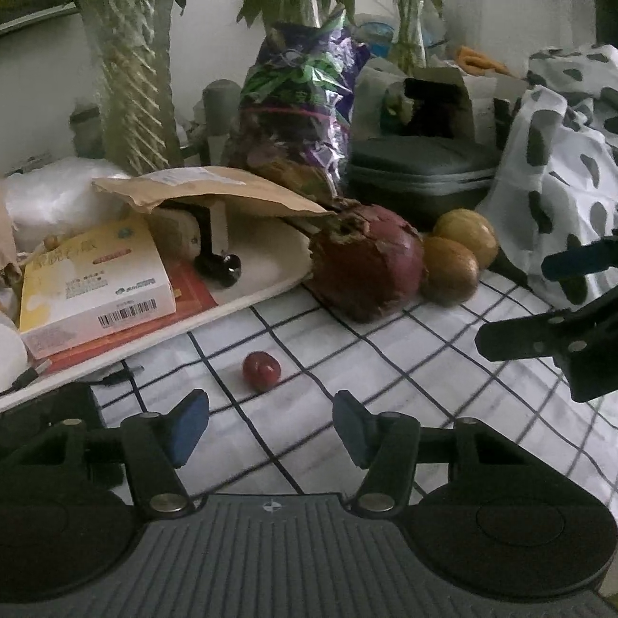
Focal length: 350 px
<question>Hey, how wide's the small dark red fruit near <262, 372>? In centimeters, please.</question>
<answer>2.2cm</answer>
